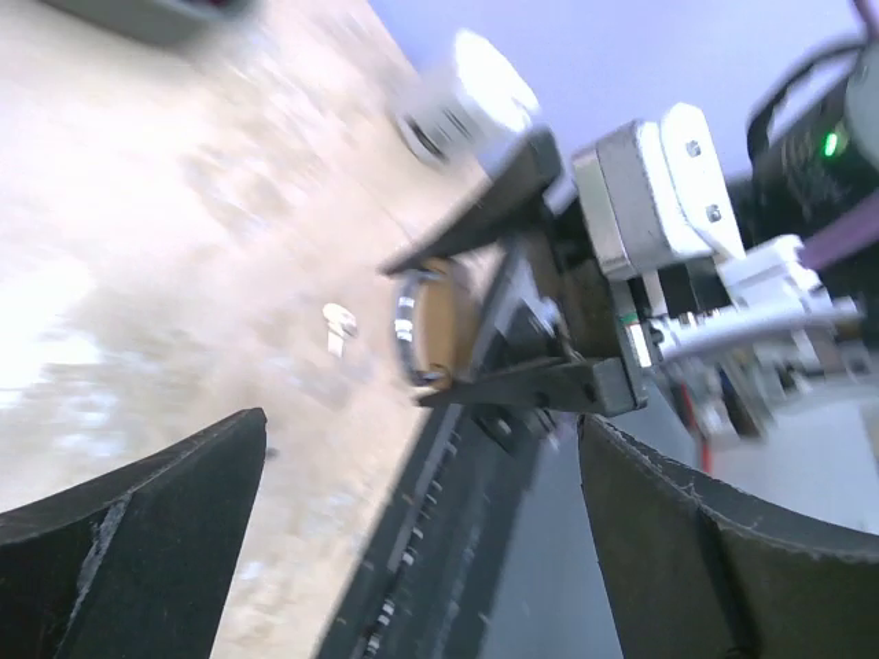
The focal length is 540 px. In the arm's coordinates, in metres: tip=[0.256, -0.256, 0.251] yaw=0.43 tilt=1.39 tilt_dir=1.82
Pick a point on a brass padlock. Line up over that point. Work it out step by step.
Brass padlock: at (437, 305)
Spot straight below the gripper: (123, 513)
Error right in the image ≈ 0.068 m
Error up in the image ≈ 0.090 m
Image right, in the arm's axes = (cos(yaw), sin(yaw)) = (cos(0.43), sin(0.43)) = (0.909, 0.417)
Image up, in the arm's axes = (-sin(yaw), cos(yaw)) = (-0.417, 0.909)
Move = error right × image right + error up × image up = 0.068 × (0.909, 0.417) + 0.090 × (-0.417, 0.909) = (0.024, 0.110) m
Target = tip + move = (0.256, -0.256) + (0.024, 0.110) = (0.280, -0.146) m
Length of the move = √(0.024² + 0.110²) = 0.113 m
Lined up before moving (within 0.02 m)? 0.113 ≥ 0.02, so no
